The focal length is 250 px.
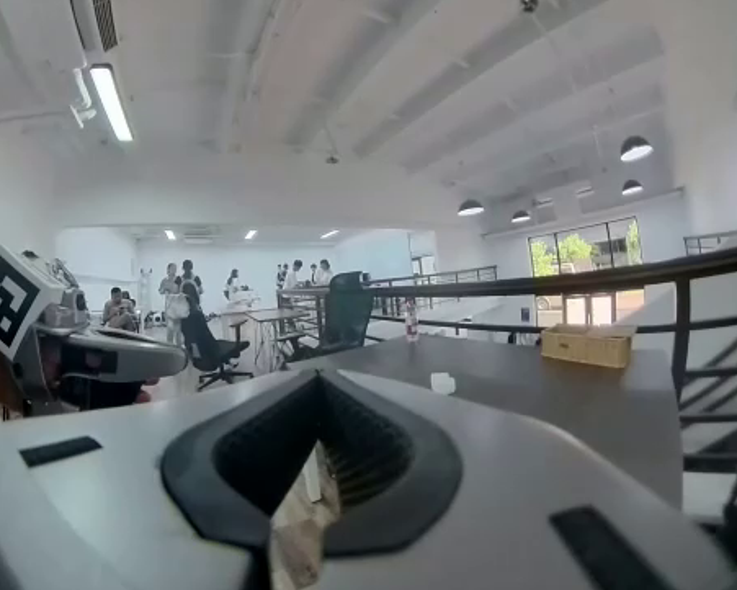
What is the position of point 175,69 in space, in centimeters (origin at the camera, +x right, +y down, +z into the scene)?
(-198.4, -237.5, 142.5)

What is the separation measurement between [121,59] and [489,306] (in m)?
9.580

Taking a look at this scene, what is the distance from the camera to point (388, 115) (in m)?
3.569

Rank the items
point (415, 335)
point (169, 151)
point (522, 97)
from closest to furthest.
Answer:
point (415, 335) → point (169, 151) → point (522, 97)

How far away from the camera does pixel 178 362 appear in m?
0.180

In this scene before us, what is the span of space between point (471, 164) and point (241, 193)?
5121mm

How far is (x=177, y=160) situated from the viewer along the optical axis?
272.2 cm

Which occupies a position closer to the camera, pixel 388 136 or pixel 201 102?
pixel 201 102

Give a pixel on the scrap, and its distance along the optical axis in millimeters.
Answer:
(443, 381), 730 millimeters

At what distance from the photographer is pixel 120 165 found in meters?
2.178

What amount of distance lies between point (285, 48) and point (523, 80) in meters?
3.591

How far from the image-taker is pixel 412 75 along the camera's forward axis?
268.9cm

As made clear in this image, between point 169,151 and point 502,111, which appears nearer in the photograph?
point 169,151

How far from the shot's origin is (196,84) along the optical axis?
1.752 meters

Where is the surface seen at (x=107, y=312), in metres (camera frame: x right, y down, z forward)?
(-4.207, 0.509, 2.720)

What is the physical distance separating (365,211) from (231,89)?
344.2 centimetres

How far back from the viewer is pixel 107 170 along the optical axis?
6.763ft

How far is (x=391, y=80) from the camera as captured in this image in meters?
2.740
